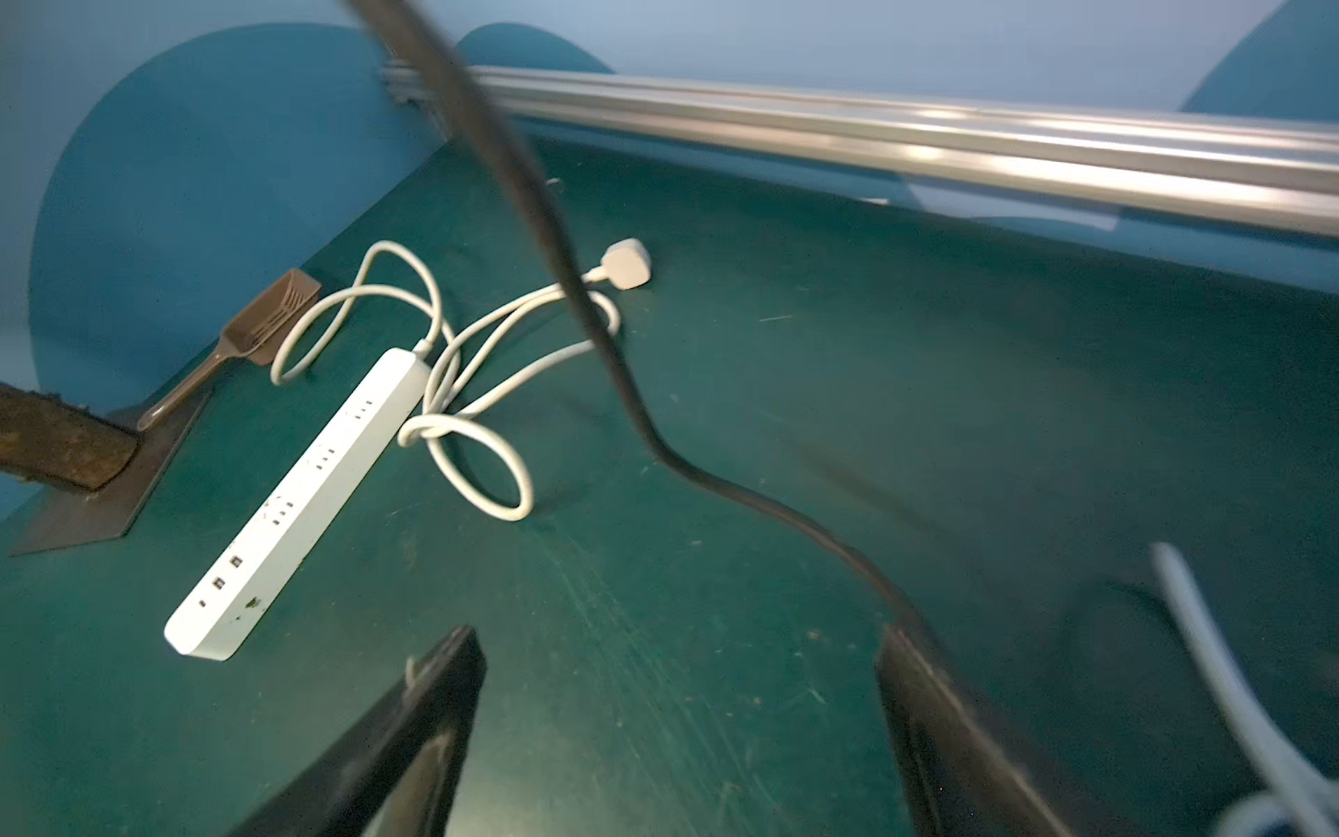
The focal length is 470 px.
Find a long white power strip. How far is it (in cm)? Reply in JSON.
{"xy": [216, 617], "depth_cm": 30.5}
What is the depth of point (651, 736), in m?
0.228
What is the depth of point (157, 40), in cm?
47.0
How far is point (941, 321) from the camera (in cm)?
30.9
